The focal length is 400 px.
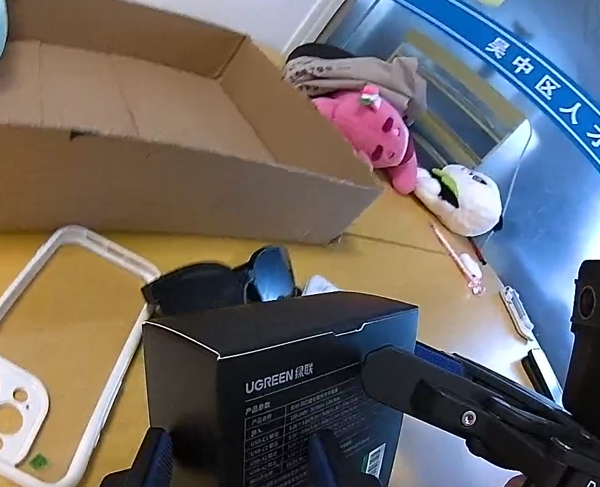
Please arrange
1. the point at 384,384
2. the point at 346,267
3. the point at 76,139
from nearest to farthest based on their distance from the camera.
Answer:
1. the point at 384,384
2. the point at 76,139
3. the point at 346,267

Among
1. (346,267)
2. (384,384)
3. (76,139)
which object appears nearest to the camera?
(384,384)

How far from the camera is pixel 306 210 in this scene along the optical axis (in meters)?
0.29

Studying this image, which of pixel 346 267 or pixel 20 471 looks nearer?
pixel 20 471

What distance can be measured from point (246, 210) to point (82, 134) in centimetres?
12.5

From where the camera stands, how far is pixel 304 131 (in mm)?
395

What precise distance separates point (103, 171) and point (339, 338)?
0.15 meters

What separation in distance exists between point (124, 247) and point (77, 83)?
21.2 centimetres

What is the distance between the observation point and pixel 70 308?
181 millimetres

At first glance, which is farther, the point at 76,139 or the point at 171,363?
the point at 76,139

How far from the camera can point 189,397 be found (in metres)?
0.09

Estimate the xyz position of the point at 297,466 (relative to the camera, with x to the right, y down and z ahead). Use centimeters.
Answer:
(0.1, 6.4, 10.4)

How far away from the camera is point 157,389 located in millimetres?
103

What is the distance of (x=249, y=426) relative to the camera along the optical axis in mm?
93

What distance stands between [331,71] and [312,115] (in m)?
0.17

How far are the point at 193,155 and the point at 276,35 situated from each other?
83.6 centimetres

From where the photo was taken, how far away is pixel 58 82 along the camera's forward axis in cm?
30.9

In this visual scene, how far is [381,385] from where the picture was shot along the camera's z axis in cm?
11.8

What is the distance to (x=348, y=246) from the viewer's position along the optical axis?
0.38 meters

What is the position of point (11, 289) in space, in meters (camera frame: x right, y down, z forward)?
(-0.142, 0.017, 0.163)

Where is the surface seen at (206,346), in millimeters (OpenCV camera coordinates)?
(-22, 24, 91)

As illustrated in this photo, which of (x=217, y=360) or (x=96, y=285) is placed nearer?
(x=217, y=360)

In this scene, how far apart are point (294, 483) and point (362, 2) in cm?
101.9
